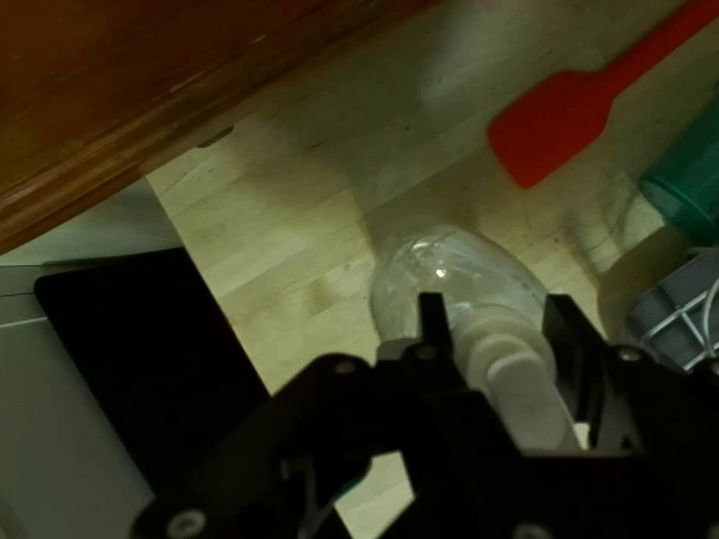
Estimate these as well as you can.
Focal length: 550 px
Camera-to-point at 71,460 range? A rough figure will do.
=> That's 749 millimeters.
The point at 511,237 nearer to the lens than the point at 68,120? True or false?
=> false
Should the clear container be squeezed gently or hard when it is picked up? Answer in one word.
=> Gently
Depth of the red spatula at 552,120 from the viewer? A rough figure will do.
=> 385 millimeters.
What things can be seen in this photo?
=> Red spatula, clear bottle with a white top, green cup-like item, grey rack-like item, black panel, wooden surfaces, gripper
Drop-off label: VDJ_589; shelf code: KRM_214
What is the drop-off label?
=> VDJ_589
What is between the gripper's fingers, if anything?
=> The white top of a clear bottle
